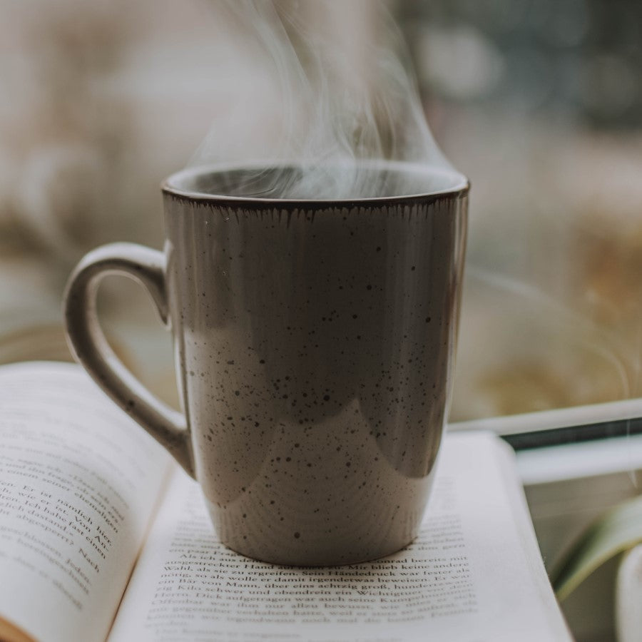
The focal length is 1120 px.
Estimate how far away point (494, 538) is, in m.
0.34
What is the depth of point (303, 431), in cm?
31.1
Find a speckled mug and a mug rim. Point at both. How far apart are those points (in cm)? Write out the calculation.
Speckled mug: pixel (297, 354), depth ≈ 30.2 cm
Mug rim: pixel (306, 202), depth ≈ 28.8 cm
Offset across the image ≈ 4.0 cm
Depth offset = 30.2 − 28.8 = 1.4 cm
Total distance = √(offset across the image² + depth offset²) = √(4.0² + 1.4²) = 4.2 cm
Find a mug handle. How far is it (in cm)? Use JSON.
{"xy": [103, 352], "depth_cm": 34.1}
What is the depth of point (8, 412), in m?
0.38
